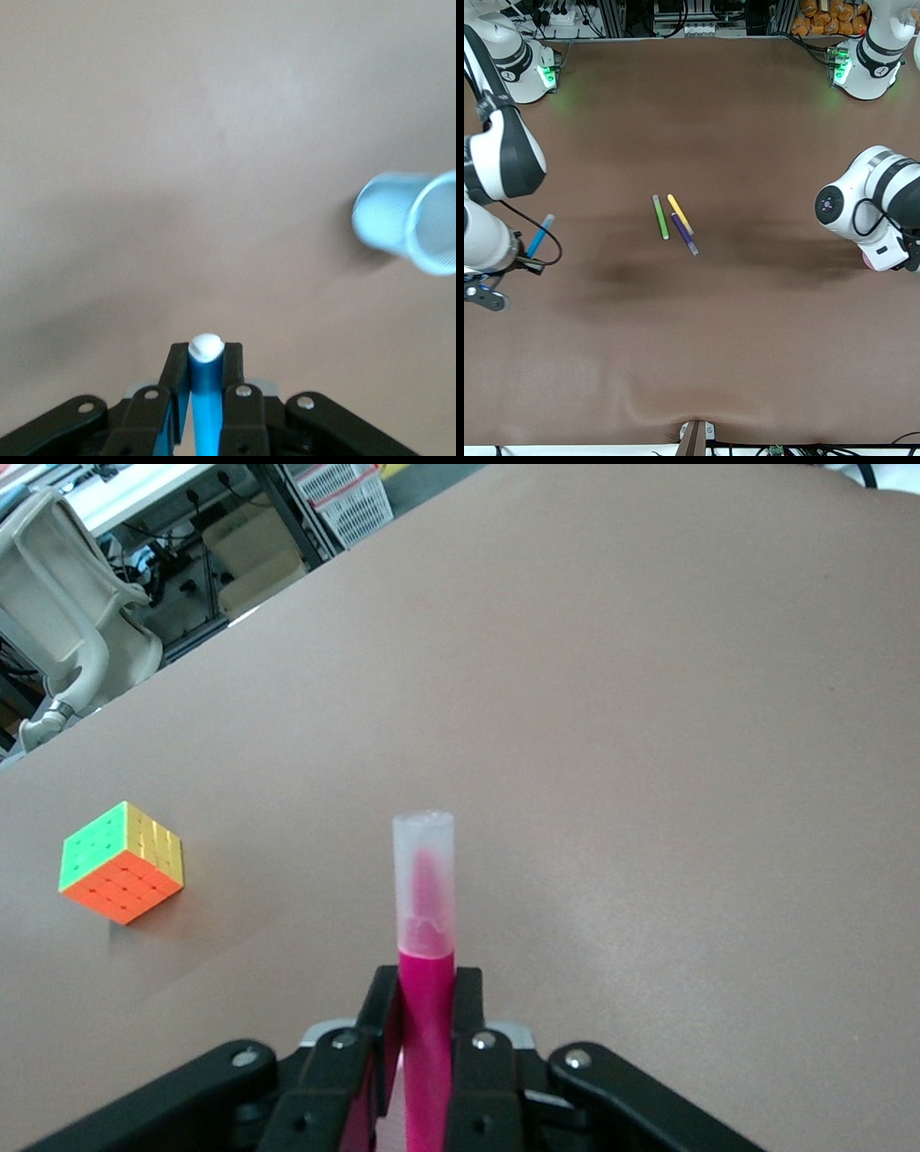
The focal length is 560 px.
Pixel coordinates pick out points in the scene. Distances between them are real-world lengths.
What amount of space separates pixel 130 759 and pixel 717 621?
1.929 ft

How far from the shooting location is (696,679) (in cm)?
37.0

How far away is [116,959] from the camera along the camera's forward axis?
1.404 feet

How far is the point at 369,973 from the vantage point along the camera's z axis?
0.336m

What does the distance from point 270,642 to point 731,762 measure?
20.38 inches

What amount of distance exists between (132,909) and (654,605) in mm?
473

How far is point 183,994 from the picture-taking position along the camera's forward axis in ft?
1.253

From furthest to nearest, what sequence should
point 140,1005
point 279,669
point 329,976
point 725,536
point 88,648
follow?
1. point 88,648
2. point 279,669
3. point 725,536
4. point 140,1005
5. point 329,976

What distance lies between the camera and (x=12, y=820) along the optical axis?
62.5cm

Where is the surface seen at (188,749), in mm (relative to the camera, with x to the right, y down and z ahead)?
(-280, -66, 565)

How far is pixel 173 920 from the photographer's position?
0.428 m

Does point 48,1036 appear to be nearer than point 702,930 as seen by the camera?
No

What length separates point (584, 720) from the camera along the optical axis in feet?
1.264

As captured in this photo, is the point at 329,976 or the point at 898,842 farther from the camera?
the point at 329,976

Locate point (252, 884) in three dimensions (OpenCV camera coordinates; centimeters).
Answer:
(-15.9, 5.3, 41.7)

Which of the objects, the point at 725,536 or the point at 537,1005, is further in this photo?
the point at 725,536

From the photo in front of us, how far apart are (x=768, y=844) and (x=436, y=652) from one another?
1.060ft

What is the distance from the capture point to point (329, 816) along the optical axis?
428 millimetres

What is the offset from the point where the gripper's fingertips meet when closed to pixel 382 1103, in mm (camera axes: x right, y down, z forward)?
(-9, 5, -36)

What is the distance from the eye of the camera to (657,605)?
426 mm

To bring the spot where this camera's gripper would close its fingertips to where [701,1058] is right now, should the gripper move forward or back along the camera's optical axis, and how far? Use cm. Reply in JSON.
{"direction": "forward", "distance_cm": 8.2}

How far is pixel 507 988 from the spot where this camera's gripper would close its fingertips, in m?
0.142

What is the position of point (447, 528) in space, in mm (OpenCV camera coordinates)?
(-18, -325, 630)

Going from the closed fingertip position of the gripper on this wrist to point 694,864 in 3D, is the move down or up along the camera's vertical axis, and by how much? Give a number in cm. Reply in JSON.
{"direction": "up", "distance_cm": 3.5}

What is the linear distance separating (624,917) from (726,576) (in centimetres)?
28.5

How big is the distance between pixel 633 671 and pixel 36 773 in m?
0.703

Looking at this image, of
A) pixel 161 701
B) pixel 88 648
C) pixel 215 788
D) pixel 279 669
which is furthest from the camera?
pixel 88 648
